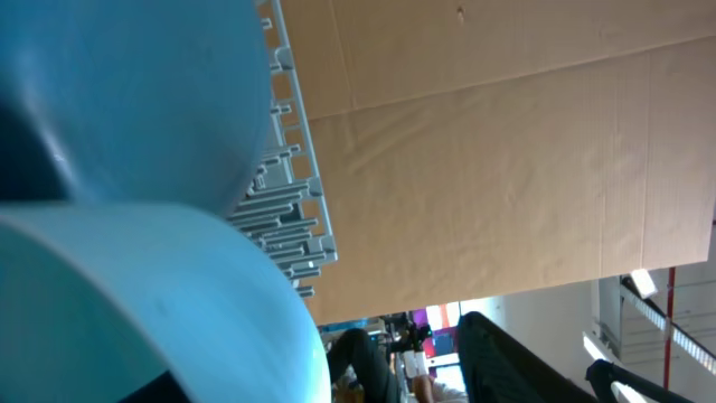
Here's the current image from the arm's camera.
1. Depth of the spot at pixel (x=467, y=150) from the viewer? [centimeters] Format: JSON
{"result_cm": 63.5}
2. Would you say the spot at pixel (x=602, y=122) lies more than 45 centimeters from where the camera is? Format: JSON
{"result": true}
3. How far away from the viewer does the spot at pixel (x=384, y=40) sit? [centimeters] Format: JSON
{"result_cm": 58.5}
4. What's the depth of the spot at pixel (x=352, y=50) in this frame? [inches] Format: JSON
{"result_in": 23.3}
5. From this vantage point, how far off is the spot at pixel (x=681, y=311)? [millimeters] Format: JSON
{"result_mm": 2784}
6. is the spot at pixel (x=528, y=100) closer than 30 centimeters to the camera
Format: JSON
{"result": false}
